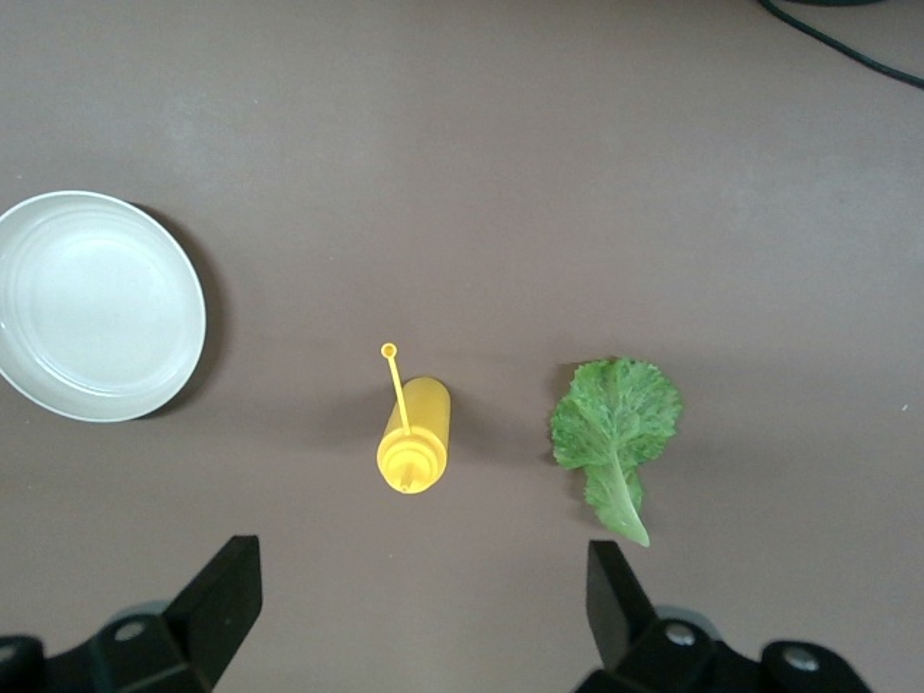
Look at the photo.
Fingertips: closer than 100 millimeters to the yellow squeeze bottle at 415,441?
no
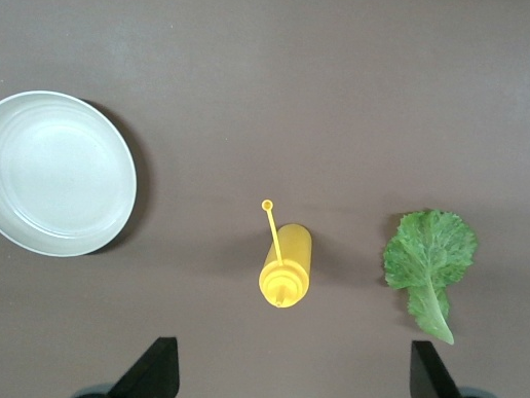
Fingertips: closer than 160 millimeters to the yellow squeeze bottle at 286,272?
no
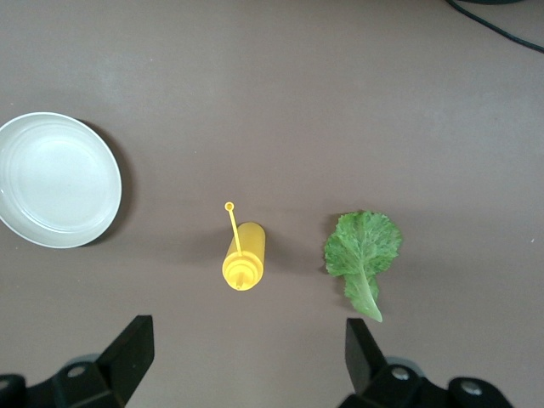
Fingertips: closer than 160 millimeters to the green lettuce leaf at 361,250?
no
